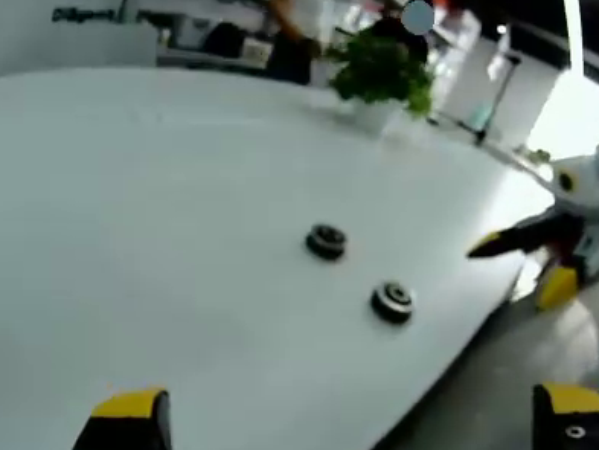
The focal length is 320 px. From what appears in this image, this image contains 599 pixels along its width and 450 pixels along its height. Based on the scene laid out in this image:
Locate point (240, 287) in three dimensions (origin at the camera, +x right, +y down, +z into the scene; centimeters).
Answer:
(-5.0, 5.1, 26.4)

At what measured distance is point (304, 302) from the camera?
0.271 meters

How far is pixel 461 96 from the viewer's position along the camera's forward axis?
14.652 feet

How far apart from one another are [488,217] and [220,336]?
0.651m

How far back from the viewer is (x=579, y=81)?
3188 millimetres

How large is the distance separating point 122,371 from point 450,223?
0.532 m

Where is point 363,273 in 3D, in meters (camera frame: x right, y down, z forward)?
(0.066, 0.051, 0.330)

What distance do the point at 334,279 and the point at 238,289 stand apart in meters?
0.096

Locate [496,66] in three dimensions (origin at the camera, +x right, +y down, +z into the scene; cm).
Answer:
(125.4, -108.5, 167.9)

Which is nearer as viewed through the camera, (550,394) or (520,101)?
(550,394)

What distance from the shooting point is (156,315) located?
0.703 ft

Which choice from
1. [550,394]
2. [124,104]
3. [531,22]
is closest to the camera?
[550,394]

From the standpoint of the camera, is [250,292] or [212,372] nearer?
[212,372]

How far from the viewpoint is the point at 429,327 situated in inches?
11.22

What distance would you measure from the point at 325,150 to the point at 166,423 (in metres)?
0.609

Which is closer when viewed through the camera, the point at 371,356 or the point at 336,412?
the point at 336,412

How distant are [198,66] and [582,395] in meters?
2.851

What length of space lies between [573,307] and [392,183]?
1.372 ft

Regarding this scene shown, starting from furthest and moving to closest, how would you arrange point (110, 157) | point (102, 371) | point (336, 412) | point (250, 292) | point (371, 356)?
point (110, 157), point (250, 292), point (371, 356), point (336, 412), point (102, 371)

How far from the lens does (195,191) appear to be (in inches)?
14.61

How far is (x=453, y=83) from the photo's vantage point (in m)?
4.414

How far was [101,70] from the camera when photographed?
0.804 m

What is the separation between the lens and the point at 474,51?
4.177 m
